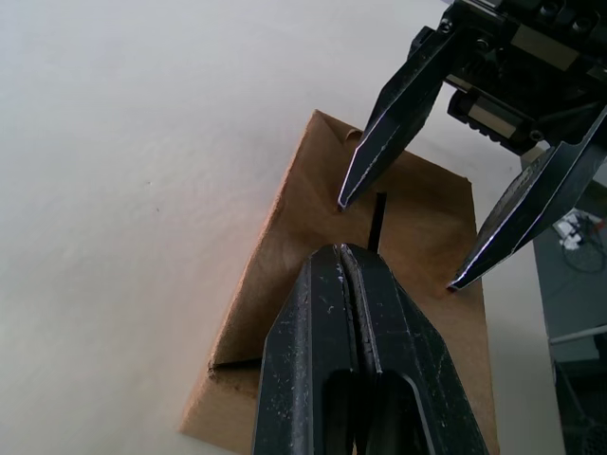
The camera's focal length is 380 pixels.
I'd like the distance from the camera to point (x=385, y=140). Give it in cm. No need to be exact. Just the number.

12

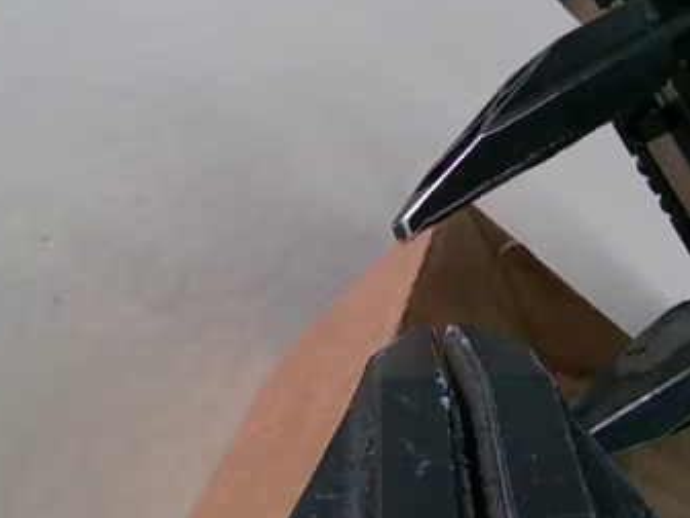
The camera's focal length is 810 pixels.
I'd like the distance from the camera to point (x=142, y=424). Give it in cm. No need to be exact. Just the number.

16

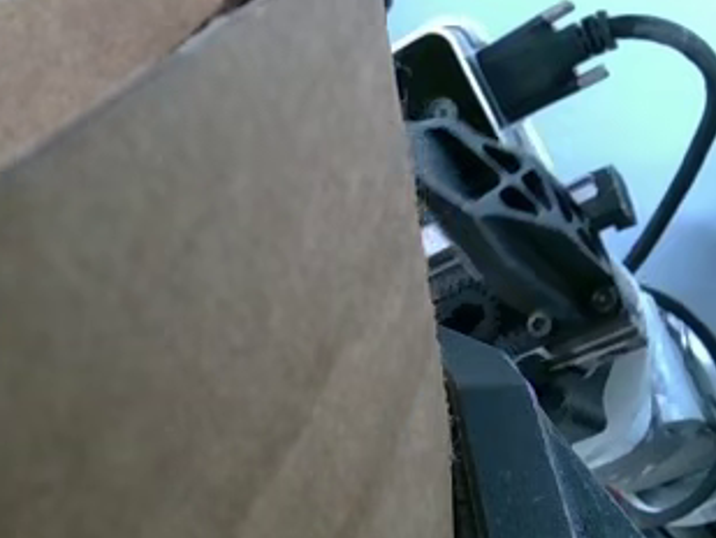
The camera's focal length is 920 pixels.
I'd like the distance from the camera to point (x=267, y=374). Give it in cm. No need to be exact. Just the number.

9

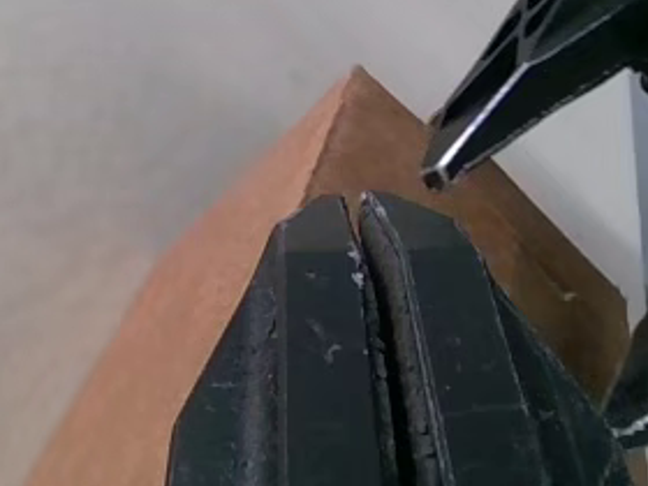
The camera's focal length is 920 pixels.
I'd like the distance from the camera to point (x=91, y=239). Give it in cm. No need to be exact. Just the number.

17

